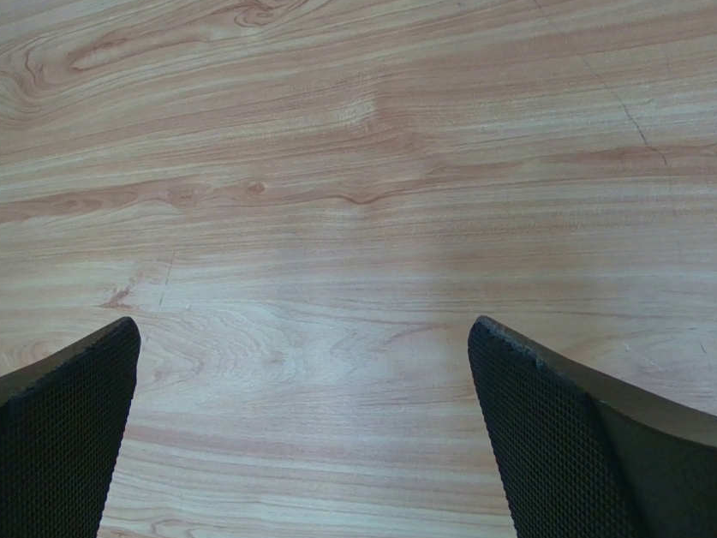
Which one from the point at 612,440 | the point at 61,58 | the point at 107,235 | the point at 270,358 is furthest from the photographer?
the point at 61,58

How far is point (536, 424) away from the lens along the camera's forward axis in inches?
4.39

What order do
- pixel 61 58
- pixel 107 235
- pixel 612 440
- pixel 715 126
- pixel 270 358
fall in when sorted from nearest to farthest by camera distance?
pixel 612 440, pixel 715 126, pixel 270 358, pixel 107 235, pixel 61 58

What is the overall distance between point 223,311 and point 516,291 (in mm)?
150

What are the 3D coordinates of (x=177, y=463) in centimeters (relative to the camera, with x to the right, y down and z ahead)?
(-10.1, 10.8, 29.9)

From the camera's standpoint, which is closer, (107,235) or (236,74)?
(236,74)

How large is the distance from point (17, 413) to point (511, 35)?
24.6cm

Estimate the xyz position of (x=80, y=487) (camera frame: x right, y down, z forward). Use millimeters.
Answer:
(-57, 45, 108)

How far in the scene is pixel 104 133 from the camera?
1.083 ft

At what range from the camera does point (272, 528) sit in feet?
0.913

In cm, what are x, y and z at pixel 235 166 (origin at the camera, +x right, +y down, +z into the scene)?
(-6.8, -5.6, 29.7)

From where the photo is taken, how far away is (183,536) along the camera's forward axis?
29.5 centimetres

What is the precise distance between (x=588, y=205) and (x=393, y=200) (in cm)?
8.4

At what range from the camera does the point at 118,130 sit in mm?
326

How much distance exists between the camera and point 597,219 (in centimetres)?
23.8

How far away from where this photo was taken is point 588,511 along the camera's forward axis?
0.302 ft

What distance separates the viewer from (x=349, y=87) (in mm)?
278

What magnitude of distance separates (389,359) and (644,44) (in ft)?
0.566

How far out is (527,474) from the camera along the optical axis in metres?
0.117

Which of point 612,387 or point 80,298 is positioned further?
point 80,298

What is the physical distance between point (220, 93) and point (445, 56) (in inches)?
4.90

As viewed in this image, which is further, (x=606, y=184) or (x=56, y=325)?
(x=56, y=325)

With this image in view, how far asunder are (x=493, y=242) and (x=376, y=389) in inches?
3.44
